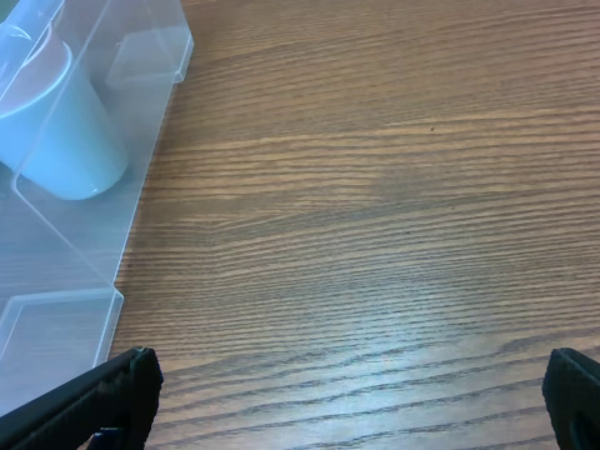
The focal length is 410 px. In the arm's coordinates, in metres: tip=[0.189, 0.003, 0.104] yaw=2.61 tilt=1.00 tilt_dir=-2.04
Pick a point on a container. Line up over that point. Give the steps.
Container: pixel (65, 75)
Where the gripper would land: (369, 427)
Offset right in the image ≈ -0.145 m
Offset up in the image ≈ 0.148 m
Image right, in the arm's axes = (cos(yaw), sin(yaw)) = (cos(2.61), sin(2.61)) = (-0.862, 0.507)
Image up, in the arm's axes = (-sin(yaw), cos(yaw)) = (-0.507, -0.862)
Move = offset right * image right + offset up * image up = -0.145 * (-0.862, 0.507) + 0.148 * (-0.507, -0.862) = (0.050, -0.201) m
Target = tip + move = (0.189, 0.003) + (0.050, -0.201) = (0.239, -0.198) m
Length of the move = sqrt(0.050^2 + (-0.201)^2) = 0.207 m
Lined up already (within 0.02 m)? 0.207 >= 0.02, so no
